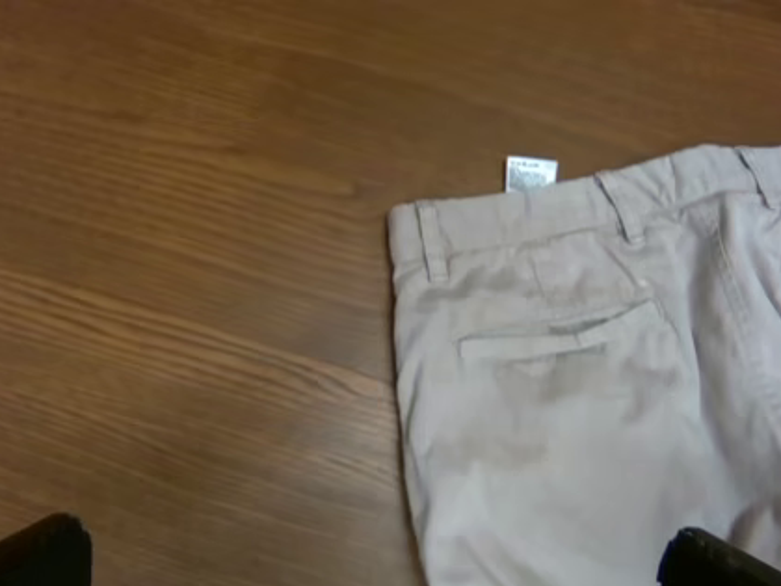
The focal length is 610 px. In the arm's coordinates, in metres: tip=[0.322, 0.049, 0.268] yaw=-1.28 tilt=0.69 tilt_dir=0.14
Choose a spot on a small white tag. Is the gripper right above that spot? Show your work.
Small white tag: pixel (529, 170)
Spot straight below the gripper: (320, 494)
Error right in the picture ≈ 0.140 m
Error up in the picture ≈ 0.222 m
Picture right, in the arm's axes = (cos(yaw), sin(yaw)) = (cos(-1.28), sin(-1.28)) = (0.287, -0.958)
Picture up, in the arm's axes = (-sin(yaw), cos(yaw)) = (0.958, 0.287)
Move = error right × picture right + error up × picture up = 0.140 × (0.287, -0.958) + 0.222 × (0.958, 0.287) = (0.253, -0.070) m
New position = tip + move = (0.322, 0.049) + (0.253, -0.070) = (0.575, -0.021) m
Distance to move = √(0.253² + (-0.070)²) = 0.263 m
Lined up (within 0.02 m)? 0.263 ≥ 0.02, so no
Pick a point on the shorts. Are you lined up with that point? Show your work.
Shorts: pixel (685, 317)
Spot straight below the gripper: (320, 494)
Error right in the picture ≈ 0.248 m
Error up in the picture ≈ 0.119 m
Picture right, in the arm's axes = (cos(yaw), sin(yaw)) = (cos(-1.28), sin(-1.28)) = (0.287, -0.958)
Picture up, in the arm's axes = (-sin(yaw), cos(yaw)) = (0.958, 0.287)
Move = error right × picture right + error up × picture up = 0.248 × (0.287, -0.958) + 0.119 × (0.958, 0.287) = (0.185, -0.203) m
New position = tip + move = (0.322, 0.049) + (0.185, -0.203) = (0.507, -0.154) m
Distance to move = √(0.185² + (-0.203)²) = 0.275 m
Lined up (within 0.02 m)? 0.275 ≥ 0.02, so no
